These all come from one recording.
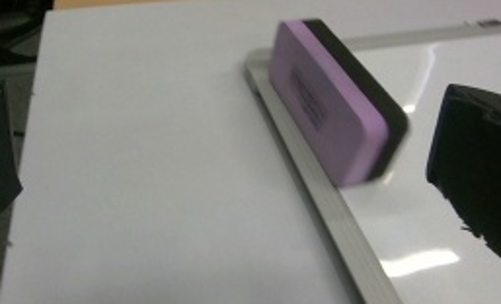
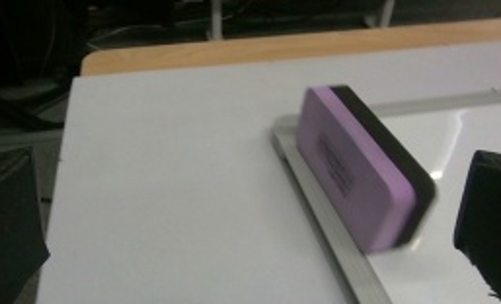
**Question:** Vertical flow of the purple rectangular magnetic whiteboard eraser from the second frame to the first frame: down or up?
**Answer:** Up.

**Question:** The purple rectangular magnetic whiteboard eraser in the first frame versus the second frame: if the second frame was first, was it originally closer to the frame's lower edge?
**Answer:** Yes.

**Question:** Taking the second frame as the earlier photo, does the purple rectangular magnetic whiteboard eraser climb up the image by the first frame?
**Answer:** Yes.

